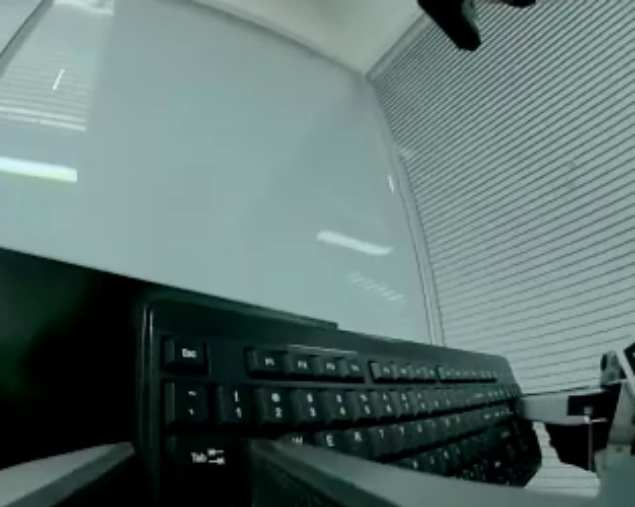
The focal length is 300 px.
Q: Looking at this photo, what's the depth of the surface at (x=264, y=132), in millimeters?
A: Roughly 834 mm.
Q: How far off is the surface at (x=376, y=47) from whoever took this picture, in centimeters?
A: Estimated at 135.6 cm.
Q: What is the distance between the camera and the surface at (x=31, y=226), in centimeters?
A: Estimated at 37.4 cm.
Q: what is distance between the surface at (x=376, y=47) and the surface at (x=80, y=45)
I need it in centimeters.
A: It comes to 122.0 cm.
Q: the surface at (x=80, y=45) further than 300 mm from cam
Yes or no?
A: yes
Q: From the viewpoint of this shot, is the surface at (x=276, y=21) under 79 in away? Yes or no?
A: yes
